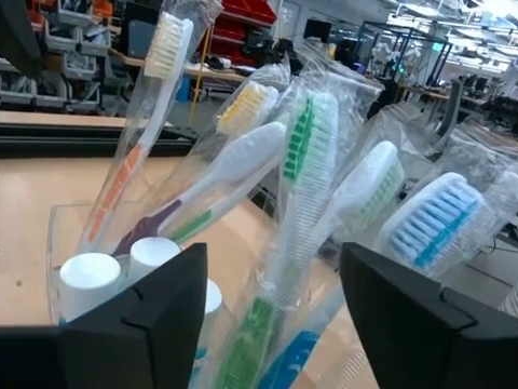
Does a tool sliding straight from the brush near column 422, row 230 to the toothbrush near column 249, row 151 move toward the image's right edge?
no
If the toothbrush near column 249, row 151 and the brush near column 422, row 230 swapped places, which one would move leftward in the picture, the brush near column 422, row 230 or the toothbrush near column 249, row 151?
the brush
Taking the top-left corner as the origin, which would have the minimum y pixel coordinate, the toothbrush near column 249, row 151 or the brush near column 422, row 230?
the toothbrush
